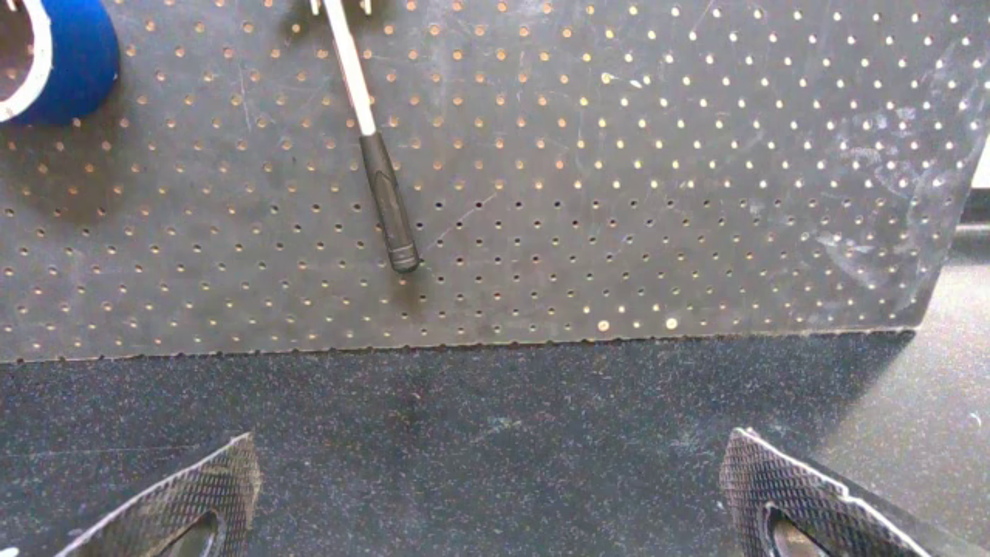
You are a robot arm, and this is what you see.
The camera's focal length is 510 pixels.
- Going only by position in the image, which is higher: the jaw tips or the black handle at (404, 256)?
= The black handle at (404, 256)
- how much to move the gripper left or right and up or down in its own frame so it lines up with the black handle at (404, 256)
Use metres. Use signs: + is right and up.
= -0.059, -0.061
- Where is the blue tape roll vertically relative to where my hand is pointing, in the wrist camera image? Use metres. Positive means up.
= 0.041
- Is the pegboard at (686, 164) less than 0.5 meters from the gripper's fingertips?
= Yes
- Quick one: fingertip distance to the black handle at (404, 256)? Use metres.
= 0.227
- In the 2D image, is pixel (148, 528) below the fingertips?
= Yes
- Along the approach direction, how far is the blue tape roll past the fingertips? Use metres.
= 0.193
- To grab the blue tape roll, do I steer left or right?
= left
